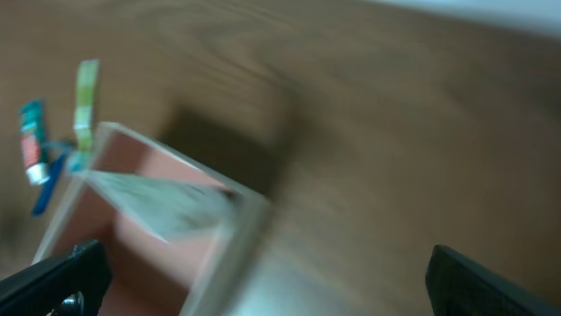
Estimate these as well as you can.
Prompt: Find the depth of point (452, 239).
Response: 351 mm.

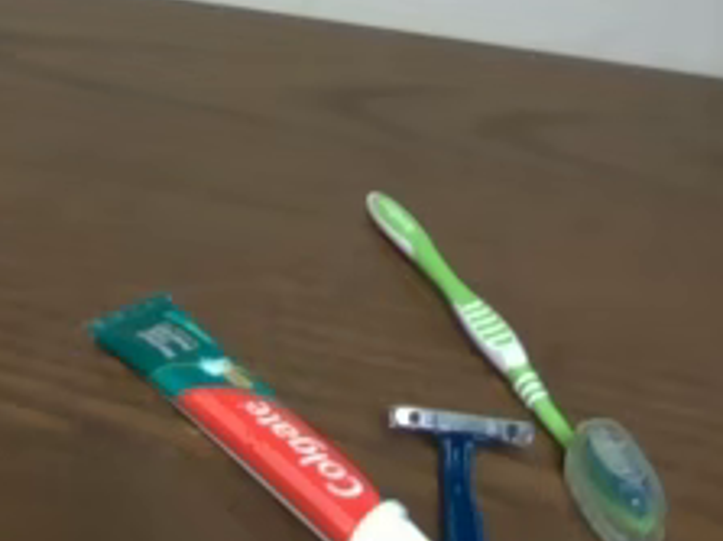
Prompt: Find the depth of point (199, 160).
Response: 471 mm.

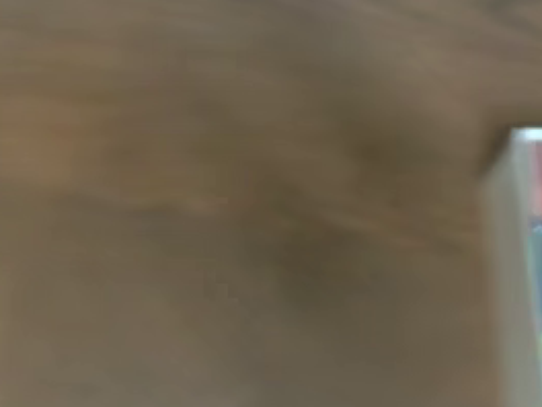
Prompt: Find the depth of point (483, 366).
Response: 481 mm.

